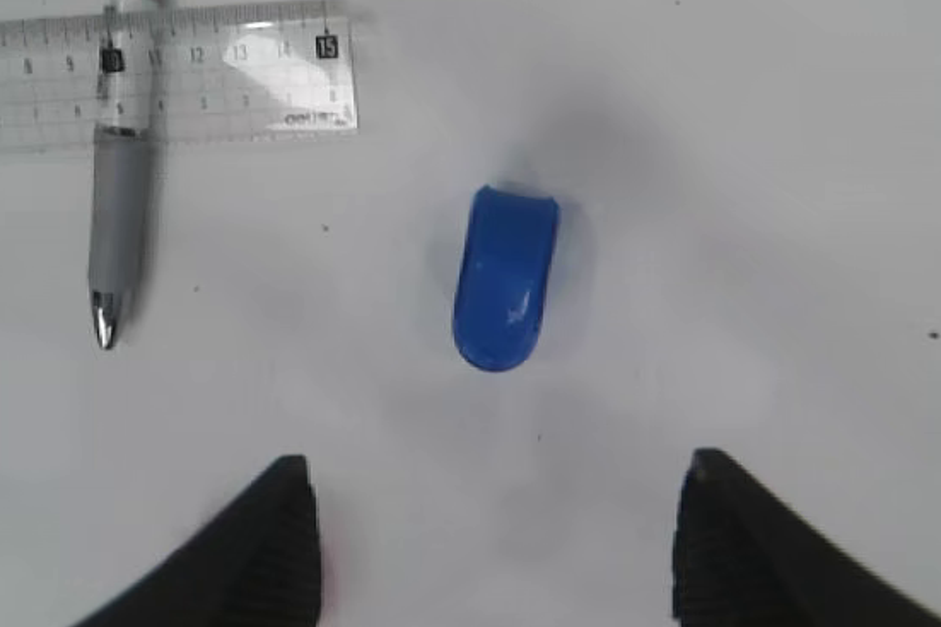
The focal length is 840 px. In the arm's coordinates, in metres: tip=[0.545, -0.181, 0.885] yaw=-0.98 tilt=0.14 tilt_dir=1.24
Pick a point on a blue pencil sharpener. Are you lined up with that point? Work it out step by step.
Blue pencil sharpener: at (506, 281)
Spot straight below the gripper: (510, 335)
Offset right in the picture ≈ -0.001 m
Offset up in the picture ≈ 0.011 m
Picture right, in the arm's axes = (cos(yaw), sin(yaw)) = (cos(-0.98), sin(-0.98)) = (0.557, -0.830)
Picture up, in the arm's axes = (-sin(yaw), cos(yaw)) = (0.830, 0.557)
Move = offset right * picture right + offset up * picture up = -0.001 * (0.557, -0.830) + 0.011 * (0.830, 0.557) = (0.009, 0.007) m
Goal = tip + move = (0.545, -0.181) + (0.009, 0.007) = (0.554, -0.174) m
Distance to move = sqrt(0.009^2 + 0.007^2) = 0.011 m
Lined up (within 0.02 m)? 0.011 < 0.02, so yes
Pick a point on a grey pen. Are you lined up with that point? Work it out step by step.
Grey pen: at (123, 180)
Spot straight below the gripper: (510, 335)
Offset right in the picture ≈ -0.095 m
Offset up in the picture ≈ 0.026 m
Picture right, in the arm's axes = (cos(yaw), sin(yaw)) = (cos(-0.98), sin(-0.98)) = (0.557, -0.830)
Picture up, in the arm's axes = (-sin(yaw), cos(yaw)) = (0.830, 0.557)
Move = offset right * picture right + offset up * picture up = -0.095 * (0.557, -0.830) + 0.026 * (0.830, 0.557) = (-0.031, 0.093) m
Goal = tip + move = (0.545, -0.181) + (-0.031, 0.093) = (0.514, -0.088) m
Distance to move = sqrt((-0.031)^2 + 0.093^2) = 0.098 m
Lined up (within 0.02 m)? 0.098 >= 0.02, so no
